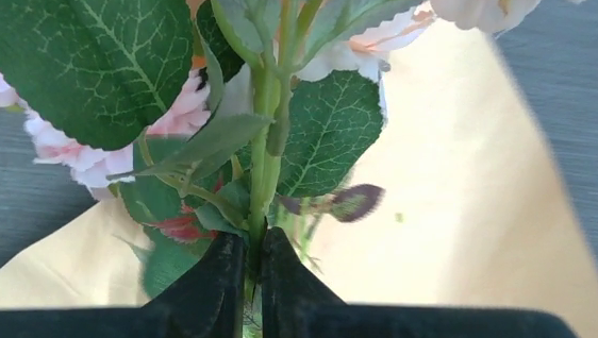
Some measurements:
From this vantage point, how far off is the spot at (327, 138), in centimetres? 15
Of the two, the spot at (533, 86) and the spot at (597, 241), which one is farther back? spot at (597, 241)
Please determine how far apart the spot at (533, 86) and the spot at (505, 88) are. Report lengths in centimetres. 3
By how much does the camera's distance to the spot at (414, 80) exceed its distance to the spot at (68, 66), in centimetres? 16
